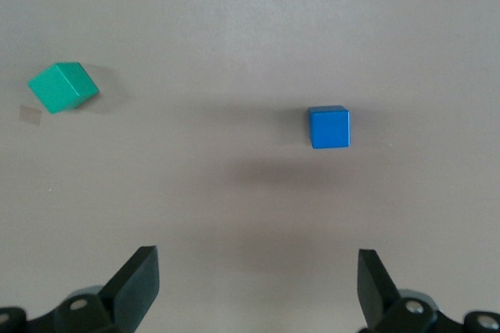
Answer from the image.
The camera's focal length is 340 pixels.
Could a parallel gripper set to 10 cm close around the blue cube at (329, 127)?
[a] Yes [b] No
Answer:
a
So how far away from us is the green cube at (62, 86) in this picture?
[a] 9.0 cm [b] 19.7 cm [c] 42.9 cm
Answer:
c
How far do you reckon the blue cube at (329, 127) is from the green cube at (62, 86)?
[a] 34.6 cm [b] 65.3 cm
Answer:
a
